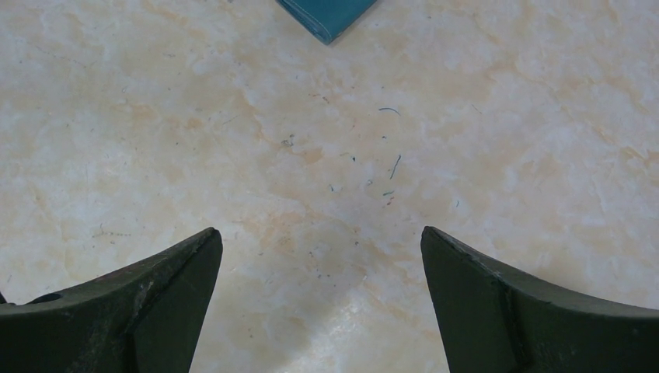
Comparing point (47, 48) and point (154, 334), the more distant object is point (47, 48).
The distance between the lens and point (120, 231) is twenty-nine centimetres.
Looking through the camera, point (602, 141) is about thirty-three centimetres away.
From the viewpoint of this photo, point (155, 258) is eleven centimetres away.
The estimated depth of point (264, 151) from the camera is thirty-one centimetres.
